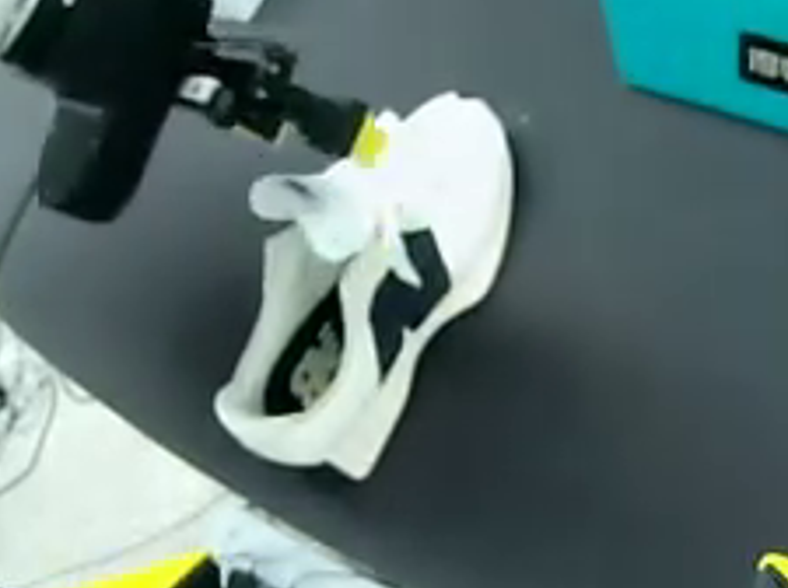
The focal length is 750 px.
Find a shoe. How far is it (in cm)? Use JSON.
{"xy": [390, 243], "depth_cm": 46.2}
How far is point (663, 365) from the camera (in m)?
0.482
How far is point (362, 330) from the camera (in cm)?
45.0
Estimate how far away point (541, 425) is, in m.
0.492
